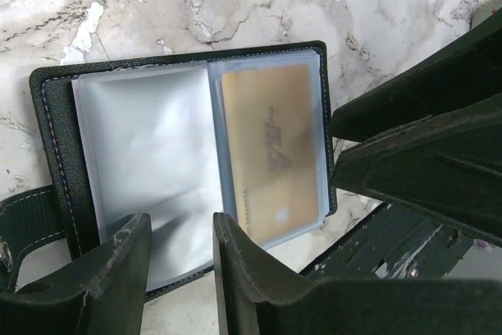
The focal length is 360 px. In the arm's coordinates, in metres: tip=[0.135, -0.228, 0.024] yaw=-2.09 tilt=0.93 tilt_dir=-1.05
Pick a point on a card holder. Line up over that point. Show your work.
Card holder: at (84, 222)
Where the gripper would land: (171, 216)
Offset right in the image ≈ -0.038 m
Offset up in the image ≈ 0.002 m
Image right, in the arm's axes = (cos(yaw), sin(yaw)) = (cos(-2.09), sin(-2.09)) = (-0.496, -0.868)
Image up, in the arm's axes = (-sin(yaw), cos(yaw)) = (0.868, -0.496)
Move = offset right * image right + offset up * image up = -0.038 * (-0.496, -0.868) + 0.002 * (0.868, -0.496) = (0.021, 0.032) m
Goal = tip + move = (0.135, -0.228) + (0.021, 0.032) = (0.156, -0.196) m
Length of the move = sqrt(0.021^2 + 0.032^2) = 0.038 m
Lined up already (within 0.02 m)? 0.038 >= 0.02, so no
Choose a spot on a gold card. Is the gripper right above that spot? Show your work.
Gold card: at (267, 106)
Where the gripper would land: (171, 216)
Offset right in the image ≈ 0.050 m
Offset up in the image ≈ 0.050 m
Image right, in the arm's axes = (cos(yaw), sin(yaw)) = (cos(-2.09), sin(-2.09)) = (-0.496, -0.868)
Image up, in the arm's axes = (-sin(yaw), cos(yaw)) = (0.868, -0.496)
Move = offset right * image right + offset up * image up = 0.050 * (-0.496, -0.868) + 0.050 * (0.868, -0.496) = (0.019, -0.068) m
Goal = tip + move = (0.135, -0.228) + (0.019, -0.068) = (0.154, -0.296) m
Length of the move = sqrt(0.019^2 + (-0.068)^2) = 0.071 m
Lined up (within 0.02 m)? 0.071 >= 0.02, so no
